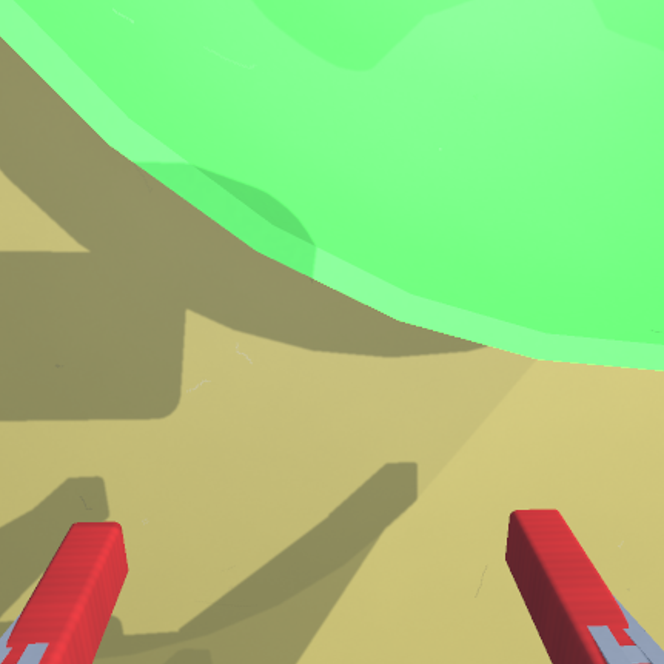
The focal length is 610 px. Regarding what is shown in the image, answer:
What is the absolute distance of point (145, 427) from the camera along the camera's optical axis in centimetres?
12.9

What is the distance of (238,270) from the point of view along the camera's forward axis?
0.122m

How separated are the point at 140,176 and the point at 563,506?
121 mm

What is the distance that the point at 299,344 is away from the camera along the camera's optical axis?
128 millimetres

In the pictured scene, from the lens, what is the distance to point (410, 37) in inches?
4.10

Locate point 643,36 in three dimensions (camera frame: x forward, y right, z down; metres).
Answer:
(0.111, 0.055, -0.052)

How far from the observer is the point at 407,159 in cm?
9.1

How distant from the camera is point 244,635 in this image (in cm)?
14.8

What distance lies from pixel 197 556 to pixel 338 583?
0.034m

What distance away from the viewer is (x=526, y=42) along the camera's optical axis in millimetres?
110

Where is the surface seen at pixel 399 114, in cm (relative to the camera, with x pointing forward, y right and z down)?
(9.7, 1.0, -3.4)

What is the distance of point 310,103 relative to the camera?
0.088 meters

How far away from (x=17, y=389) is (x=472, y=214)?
0.313ft

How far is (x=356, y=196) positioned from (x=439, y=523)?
0.309ft

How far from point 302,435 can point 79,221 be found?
0.063 metres

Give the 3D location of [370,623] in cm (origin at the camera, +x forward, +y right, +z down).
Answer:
(15.1, 1.0, 7.3)

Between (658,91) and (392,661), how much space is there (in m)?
0.140

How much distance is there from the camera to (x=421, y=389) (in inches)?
5.31
